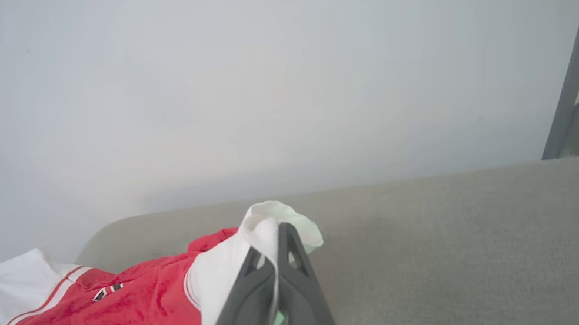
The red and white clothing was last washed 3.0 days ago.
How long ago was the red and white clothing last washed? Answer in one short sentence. It was last washed 3.0 days ago.
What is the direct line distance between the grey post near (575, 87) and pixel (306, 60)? 41.6 cm.
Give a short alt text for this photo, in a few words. Gripper at red and white clothing on a grey surface
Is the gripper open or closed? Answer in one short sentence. The gripper looks closed, with its fingertips brought together.
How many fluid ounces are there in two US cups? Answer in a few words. 16 US fluid ounces
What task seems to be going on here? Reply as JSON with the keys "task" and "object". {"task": "picking up or handling clothing", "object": "red and white garment"}
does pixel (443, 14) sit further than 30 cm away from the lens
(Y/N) Y.
